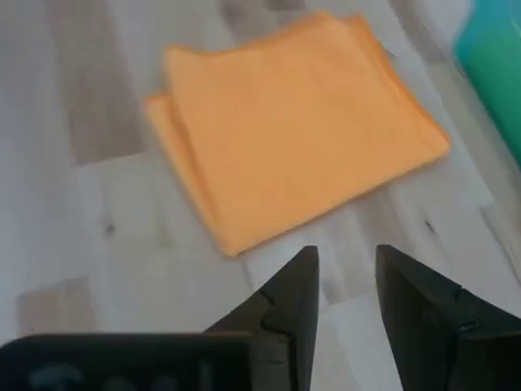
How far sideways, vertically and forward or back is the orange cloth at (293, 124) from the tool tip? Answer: Left: 2.6 cm / up: 1.2 cm / forward: 17.9 cm
